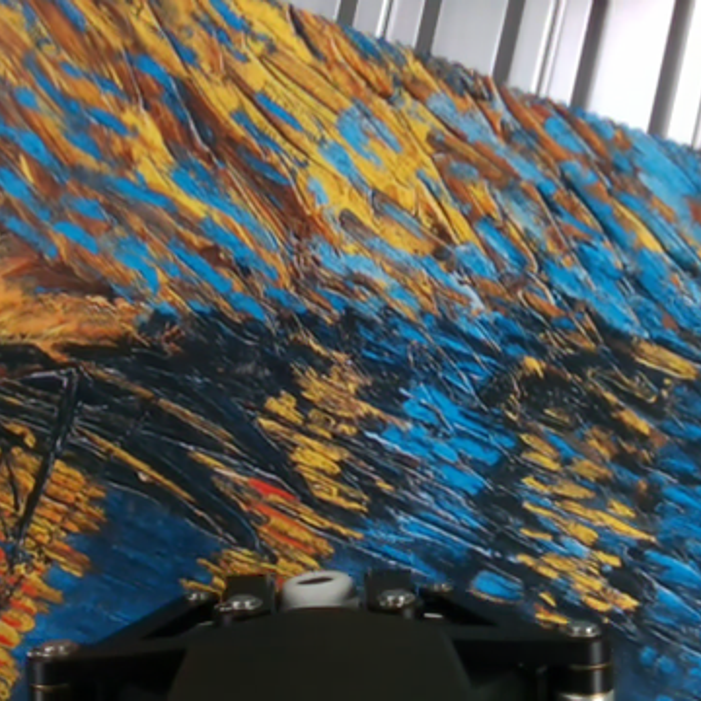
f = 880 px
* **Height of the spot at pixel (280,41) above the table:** 0.000 m
